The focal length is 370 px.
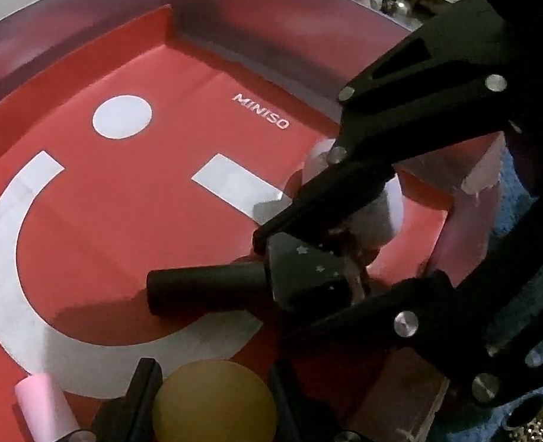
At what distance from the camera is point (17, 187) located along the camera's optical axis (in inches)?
5.78

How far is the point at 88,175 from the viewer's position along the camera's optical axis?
15.9 centimetres

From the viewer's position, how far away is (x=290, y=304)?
0.121m

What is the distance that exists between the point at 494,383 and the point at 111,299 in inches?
5.16

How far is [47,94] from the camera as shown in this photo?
16.5 cm

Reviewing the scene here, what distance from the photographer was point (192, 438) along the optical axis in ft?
0.286

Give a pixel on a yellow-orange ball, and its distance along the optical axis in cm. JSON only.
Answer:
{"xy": [216, 418], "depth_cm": 9.2}

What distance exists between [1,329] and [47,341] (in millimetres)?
22

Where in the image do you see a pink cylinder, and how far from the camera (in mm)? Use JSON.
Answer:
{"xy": [44, 408], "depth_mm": 88}

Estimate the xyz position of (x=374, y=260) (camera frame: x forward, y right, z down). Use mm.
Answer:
(162, 47, 17)

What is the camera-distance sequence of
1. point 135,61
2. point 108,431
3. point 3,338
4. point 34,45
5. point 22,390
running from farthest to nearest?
point 135,61, point 34,45, point 3,338, point 22,390, point 108,431

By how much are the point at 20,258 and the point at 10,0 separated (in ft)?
3.994

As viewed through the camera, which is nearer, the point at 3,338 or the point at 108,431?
the point at 108,431

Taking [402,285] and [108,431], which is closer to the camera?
[108,431]

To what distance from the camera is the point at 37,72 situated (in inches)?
6.16

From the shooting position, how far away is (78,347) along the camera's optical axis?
0.116 metres

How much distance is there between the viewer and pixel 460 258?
0.139 m

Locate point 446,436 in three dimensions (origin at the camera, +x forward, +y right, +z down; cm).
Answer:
(12.3, 7.9, 8.6)

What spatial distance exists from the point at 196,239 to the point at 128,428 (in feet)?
0.295
